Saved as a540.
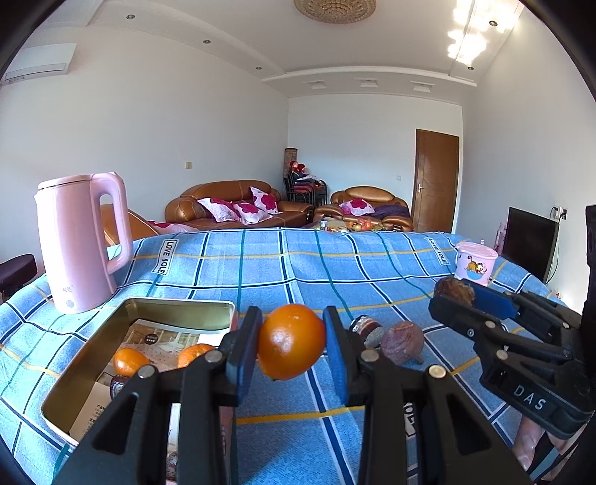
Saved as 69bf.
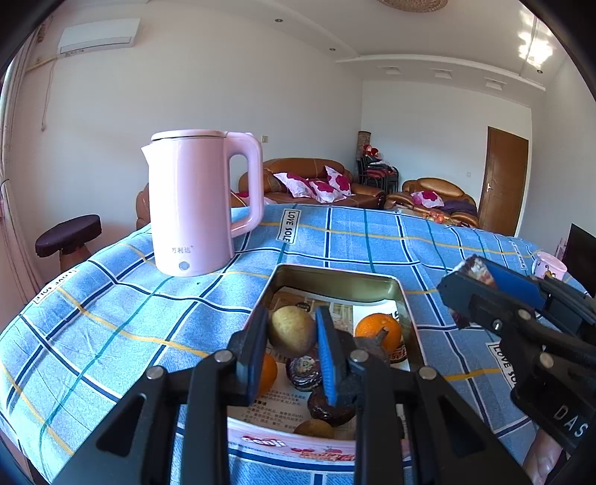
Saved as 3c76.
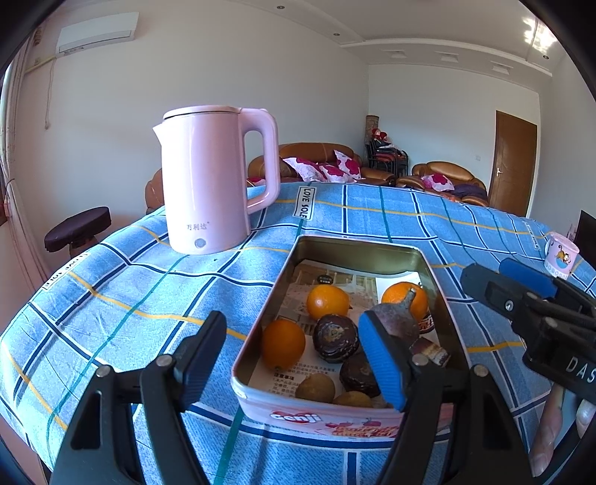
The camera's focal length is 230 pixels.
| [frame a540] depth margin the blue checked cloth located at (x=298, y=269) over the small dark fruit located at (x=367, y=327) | 17.4cm. |
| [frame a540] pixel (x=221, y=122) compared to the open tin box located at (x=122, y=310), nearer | The open tin box located at (x=122, y=310). |
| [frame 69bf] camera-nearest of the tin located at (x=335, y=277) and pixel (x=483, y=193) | The tin located at (x=335, y=277). |
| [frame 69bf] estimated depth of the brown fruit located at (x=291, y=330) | 10.4cm. |
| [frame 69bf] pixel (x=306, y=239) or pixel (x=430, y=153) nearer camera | Pixel (x=306, y=239). |
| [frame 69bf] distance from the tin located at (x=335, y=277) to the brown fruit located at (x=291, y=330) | 17.6cm. |
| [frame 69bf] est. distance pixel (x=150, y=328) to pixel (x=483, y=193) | 457.5cm. |
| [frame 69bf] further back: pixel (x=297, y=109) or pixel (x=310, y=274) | Pixel (x=297, y=109). |
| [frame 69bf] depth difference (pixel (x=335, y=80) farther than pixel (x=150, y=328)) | 284.8cm. |
